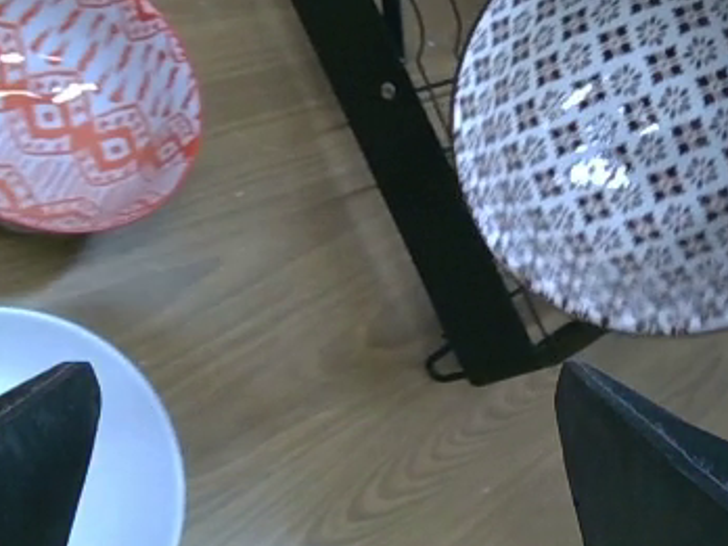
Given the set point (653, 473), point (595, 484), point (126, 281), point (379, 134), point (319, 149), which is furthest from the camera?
point (319, 149)

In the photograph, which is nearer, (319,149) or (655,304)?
(655,304)

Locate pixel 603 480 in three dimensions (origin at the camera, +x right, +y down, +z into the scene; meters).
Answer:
(0.036, 0.031, 0.124)

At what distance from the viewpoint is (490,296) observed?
390 millimetres

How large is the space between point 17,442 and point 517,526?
1.236 ft

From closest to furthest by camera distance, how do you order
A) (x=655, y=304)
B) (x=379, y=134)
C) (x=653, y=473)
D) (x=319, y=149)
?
1. (x=653, y=473)
2. (x=655, y=304)
3. (x=379, y=134)
4. (x=319, y=149)

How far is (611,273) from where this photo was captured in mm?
232

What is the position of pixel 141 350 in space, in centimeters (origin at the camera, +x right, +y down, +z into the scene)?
(-9.5, 3.3, 34.8)

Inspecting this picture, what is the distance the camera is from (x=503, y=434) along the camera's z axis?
0.46 m

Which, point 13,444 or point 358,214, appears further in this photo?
point 358,214

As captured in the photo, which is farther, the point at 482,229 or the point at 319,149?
the point at 319,149

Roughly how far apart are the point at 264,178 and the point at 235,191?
0.063 feet

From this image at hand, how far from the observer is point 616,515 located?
0.12 metres

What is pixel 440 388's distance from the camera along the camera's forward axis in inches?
17.43

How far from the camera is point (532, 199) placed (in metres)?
0.24

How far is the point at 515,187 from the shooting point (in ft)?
0.78

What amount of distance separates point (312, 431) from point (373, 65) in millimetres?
178

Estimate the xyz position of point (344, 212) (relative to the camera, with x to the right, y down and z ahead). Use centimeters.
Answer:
(-1.1, -3.2, 43.6)

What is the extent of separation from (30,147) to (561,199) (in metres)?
0.22

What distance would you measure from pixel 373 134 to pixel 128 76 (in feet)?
0.41

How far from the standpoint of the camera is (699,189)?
240 mm

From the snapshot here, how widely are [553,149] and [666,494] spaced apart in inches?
6.22

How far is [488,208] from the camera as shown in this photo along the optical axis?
233 millimetres
